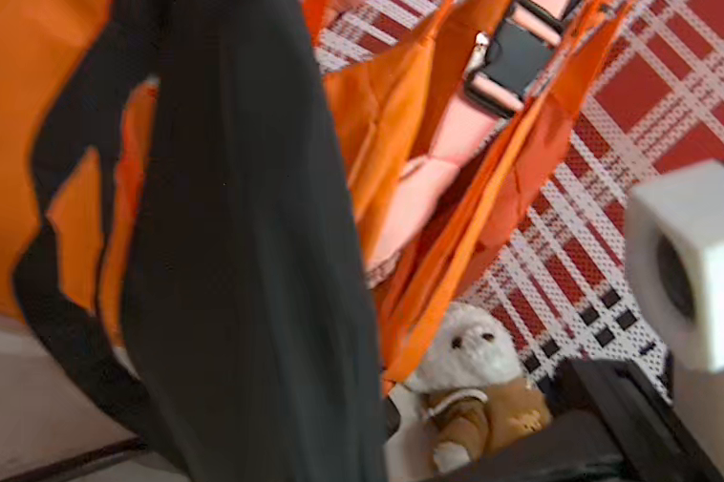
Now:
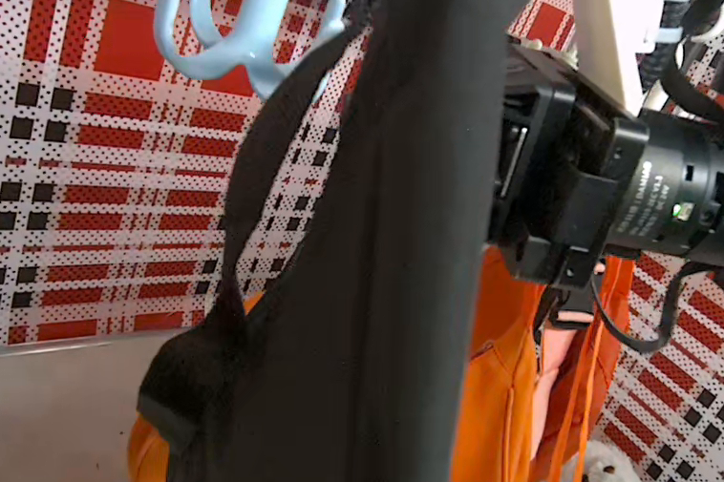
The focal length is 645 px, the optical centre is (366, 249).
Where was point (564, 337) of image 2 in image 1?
[485, 127]
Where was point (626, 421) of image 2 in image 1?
[517, 306]
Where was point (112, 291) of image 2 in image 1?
out of view
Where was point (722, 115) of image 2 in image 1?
moved
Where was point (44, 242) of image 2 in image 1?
out of view
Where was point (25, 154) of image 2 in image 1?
out of view
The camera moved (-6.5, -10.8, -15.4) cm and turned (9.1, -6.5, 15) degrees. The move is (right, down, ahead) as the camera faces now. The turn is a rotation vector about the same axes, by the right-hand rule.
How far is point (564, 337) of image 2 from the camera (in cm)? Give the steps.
Match in image 1: (485, 127)
Lens distortion: small, but non-square pixels can throw off triangulation
Estimated depth ≈ 58.6 cm
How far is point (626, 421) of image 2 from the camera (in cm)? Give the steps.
Match in image 1: (517, 306)
Lens distortion: small, but non-square pixels can throw off triangulation
Estimated depth ≈ 98.5 cm
